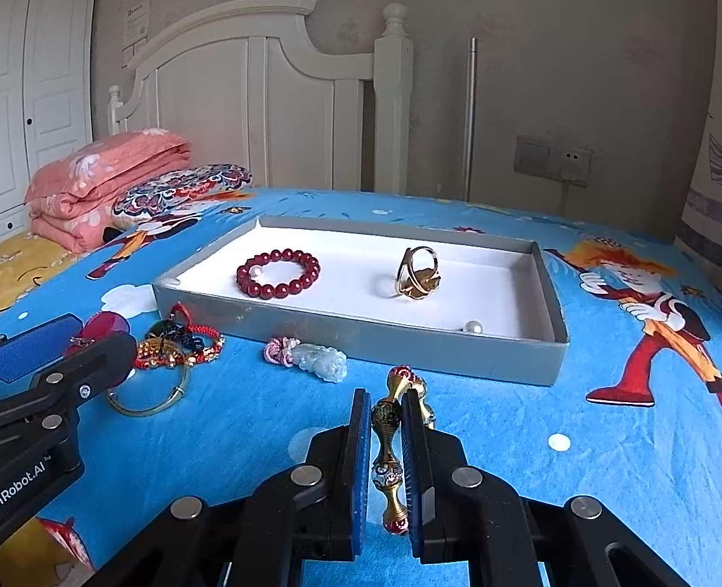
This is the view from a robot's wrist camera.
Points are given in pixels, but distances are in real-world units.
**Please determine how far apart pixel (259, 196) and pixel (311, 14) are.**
70.5 cm

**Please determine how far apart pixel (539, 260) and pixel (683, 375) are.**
15.8 cm

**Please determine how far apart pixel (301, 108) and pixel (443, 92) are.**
38.9 cm

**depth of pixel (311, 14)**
87.8 cm

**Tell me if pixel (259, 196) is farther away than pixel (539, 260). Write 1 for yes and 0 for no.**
1

